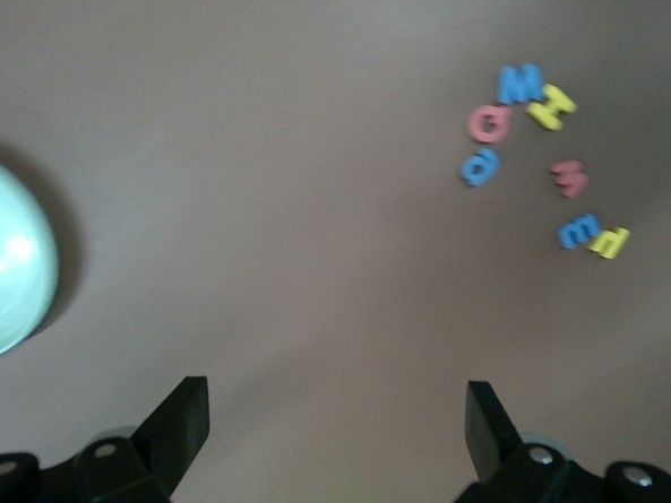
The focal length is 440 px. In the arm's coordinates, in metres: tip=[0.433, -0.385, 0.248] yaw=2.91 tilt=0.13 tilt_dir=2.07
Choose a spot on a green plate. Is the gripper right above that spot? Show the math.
Green plate: at (28, 254)
Spot straight below the gripper: (330, 252)
Gap right in the image: about -0.263 m
Gap up in the image: about 0.011 m
Image right, in the arm's axes = (cos(yaw), sin(yaw)) = (cos(2.91), sin(2.91)) = (-0.973, 0.230)
Image up, in the arm's axes = (-sin(yaw), cos(yaw)) = (-0.230, -0.973)
Move = gap right * image right + gap up * image up = -0.263 * (-0.973, 0.230) + 0.011 * (-0.230, -0.973) = (0.253, -0.071) m
Goal = tip + move = (0.433, -0.385) + (0.253, -0.071) = (0.686, -0.456) m
Distance to move = sqrt(0.253^2 + (-0.071)^2) = 0.263 m
Lined up (within 0.02 m)? 0.263 >= 0.02, so no
